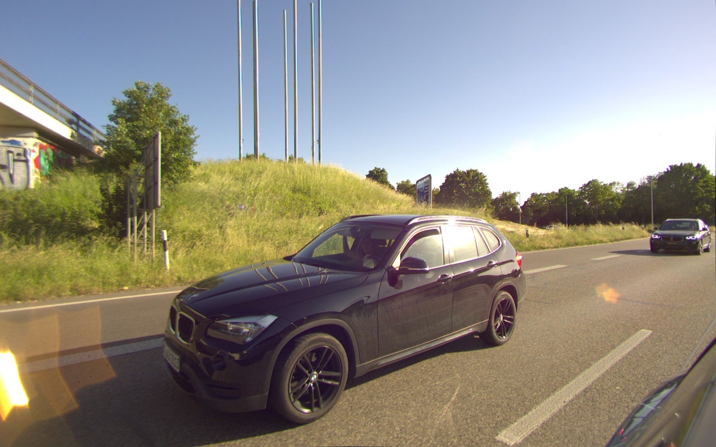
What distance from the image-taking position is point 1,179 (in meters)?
15.2

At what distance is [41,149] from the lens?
16.6m

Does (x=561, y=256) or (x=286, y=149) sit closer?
(x=561, y=256)

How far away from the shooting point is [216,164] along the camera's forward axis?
93.8ft

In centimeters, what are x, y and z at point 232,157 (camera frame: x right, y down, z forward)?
(-1035, -509, 3172)

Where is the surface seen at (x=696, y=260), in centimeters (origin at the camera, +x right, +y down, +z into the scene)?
(1250, 143, 1347)

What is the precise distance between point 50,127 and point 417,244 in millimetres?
19054

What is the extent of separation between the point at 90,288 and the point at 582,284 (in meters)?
10.4

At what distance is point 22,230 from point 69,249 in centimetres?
224

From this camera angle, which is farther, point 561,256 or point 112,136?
point 112,136

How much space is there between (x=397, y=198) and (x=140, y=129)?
18812mm

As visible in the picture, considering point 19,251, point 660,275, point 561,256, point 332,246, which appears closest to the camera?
point 332,246

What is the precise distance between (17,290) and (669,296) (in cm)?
1224

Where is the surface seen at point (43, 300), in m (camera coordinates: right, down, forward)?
(-5.40, 1.37, 6.45)

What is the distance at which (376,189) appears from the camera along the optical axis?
105 feet

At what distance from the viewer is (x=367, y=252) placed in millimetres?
5039

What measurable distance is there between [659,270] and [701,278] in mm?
1334

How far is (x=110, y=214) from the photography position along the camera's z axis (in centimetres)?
1105

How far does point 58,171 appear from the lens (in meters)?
17.8

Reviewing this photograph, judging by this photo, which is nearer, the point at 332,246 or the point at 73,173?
the point at 332,246

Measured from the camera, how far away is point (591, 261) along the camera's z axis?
12.9 m

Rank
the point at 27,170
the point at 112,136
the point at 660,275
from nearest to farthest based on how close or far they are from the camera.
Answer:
1. the point at 660,275
2. the point at 27,170
3. the point at 112,136

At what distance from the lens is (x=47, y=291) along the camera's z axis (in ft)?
22.7
